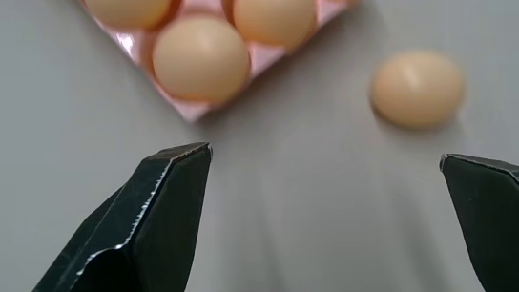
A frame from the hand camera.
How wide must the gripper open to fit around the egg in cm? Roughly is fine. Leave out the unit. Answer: 5
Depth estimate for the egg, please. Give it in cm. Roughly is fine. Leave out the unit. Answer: 18
